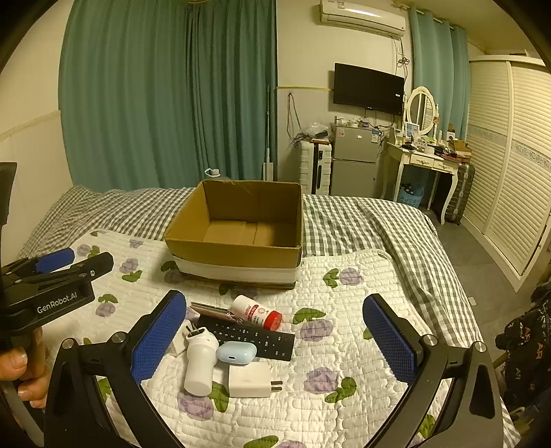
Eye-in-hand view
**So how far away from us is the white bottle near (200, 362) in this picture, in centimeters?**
Around 22.0 centimeters.

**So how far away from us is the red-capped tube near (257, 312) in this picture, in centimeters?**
Around 30.1 centimeters.

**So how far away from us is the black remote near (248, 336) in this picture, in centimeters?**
Around 27.7 centimeters.

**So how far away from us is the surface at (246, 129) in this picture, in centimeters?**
Around 203.7 centimeters.

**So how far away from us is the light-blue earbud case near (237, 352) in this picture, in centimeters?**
Around 23.8 centimeters.

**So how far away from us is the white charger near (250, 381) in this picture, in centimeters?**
Around 20.5 centimeters.

